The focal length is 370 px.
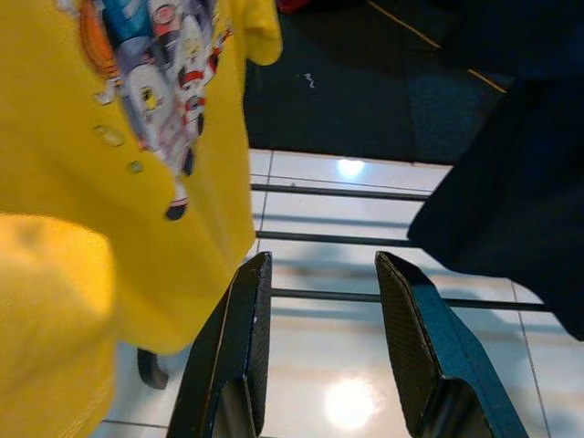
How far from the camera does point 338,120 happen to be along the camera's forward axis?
97.2 centimetres

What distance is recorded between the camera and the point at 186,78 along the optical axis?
0.903ft

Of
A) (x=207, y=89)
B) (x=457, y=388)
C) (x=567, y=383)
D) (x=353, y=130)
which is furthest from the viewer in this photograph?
(x=353, y=130)

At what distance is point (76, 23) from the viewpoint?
160 millimetres

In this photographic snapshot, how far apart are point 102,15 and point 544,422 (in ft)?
2.821

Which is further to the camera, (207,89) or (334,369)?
(334,369)

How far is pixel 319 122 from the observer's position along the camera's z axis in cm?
96.8

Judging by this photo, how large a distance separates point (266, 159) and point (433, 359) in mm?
870

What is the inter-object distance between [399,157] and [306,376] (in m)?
0.564

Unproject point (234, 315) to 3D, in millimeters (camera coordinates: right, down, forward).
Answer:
(-13, 22, 80)

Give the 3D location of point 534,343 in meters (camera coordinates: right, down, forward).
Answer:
(0.484, 0.255, 0.724)

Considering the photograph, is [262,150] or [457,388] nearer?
[457,388]

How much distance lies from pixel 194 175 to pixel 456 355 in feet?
0.914

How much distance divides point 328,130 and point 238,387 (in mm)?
929

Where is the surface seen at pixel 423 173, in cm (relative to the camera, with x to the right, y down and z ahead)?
(32.8, -10.3, 90.5)

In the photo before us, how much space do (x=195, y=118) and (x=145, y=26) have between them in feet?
0.328

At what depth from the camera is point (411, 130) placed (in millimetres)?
957

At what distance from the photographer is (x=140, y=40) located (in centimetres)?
20.9

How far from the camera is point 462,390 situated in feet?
0.218

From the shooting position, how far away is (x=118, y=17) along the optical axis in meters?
0.187

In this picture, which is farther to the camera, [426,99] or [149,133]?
[426,99]

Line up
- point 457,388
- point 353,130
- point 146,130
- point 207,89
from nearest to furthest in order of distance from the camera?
point 457,388
point 146,130
point 207,89
point 353,130

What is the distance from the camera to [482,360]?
0.070 m
